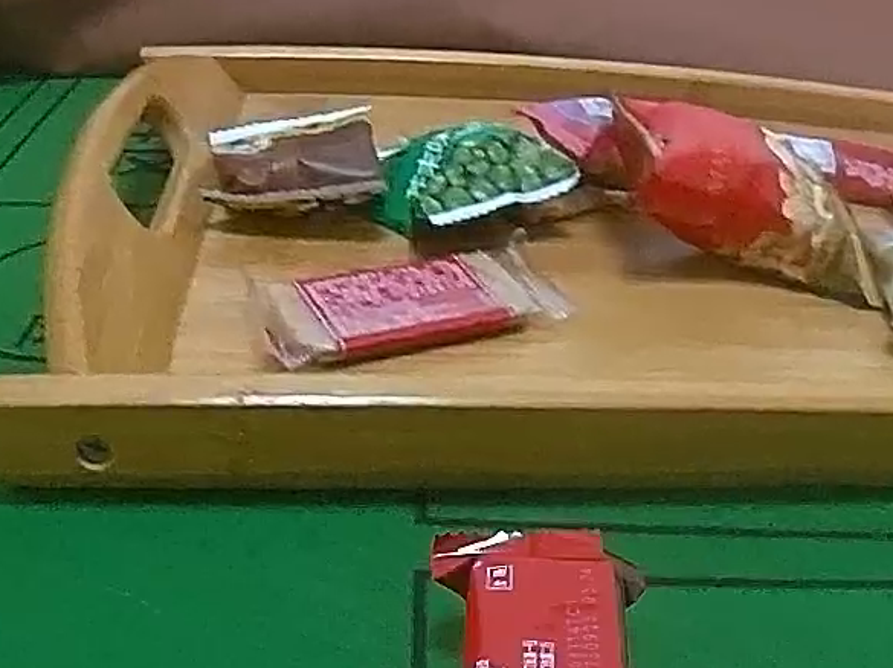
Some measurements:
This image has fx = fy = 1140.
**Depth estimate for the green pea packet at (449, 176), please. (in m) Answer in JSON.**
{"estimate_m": 0.308}

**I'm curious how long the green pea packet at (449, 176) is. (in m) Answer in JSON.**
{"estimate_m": 0.050}

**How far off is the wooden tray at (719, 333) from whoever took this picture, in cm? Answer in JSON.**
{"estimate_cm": 30.4}

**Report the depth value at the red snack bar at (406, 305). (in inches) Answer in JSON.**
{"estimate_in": 11.0}

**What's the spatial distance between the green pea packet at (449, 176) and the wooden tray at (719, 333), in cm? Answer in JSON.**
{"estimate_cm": 8.6}

